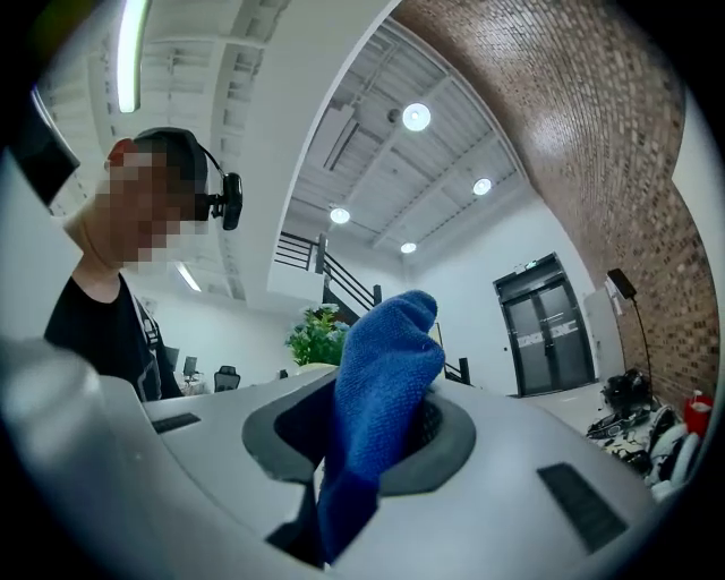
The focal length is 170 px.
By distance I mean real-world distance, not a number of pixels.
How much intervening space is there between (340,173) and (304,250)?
2.546 m

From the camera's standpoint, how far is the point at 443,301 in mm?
5606

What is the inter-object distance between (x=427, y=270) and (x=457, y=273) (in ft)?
4.218

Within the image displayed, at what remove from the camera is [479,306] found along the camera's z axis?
14.897ft

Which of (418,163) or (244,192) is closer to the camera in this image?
(244,192)

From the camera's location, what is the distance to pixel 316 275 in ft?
11.627

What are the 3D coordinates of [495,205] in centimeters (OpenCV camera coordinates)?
(425.4, -256.9, 434.5)

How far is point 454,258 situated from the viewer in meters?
5.552

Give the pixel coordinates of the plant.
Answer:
(317, 337)

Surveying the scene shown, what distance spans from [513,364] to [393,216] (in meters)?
5.919

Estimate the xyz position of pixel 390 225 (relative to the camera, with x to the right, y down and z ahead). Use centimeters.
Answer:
(103.6, -223.0, 610.4)

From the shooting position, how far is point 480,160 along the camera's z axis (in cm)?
363.2

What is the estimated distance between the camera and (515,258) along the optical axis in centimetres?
382.0

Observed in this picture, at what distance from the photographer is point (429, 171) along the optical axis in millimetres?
4272

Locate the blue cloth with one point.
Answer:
[380, 397]

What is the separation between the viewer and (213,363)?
286.0 cm

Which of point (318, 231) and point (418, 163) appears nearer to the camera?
point (418, 163)

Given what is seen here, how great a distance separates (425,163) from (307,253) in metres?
4.090

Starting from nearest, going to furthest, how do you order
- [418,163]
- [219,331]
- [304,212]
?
[219,331], [418,163], [304,212]
